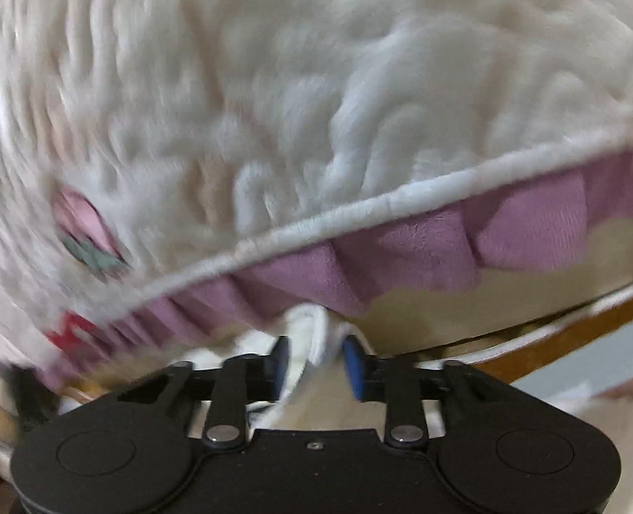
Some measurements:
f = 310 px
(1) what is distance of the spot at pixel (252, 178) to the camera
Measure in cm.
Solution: Looks like 13.7 cm.
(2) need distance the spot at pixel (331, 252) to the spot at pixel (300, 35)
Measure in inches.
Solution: It's about 4.0 in.
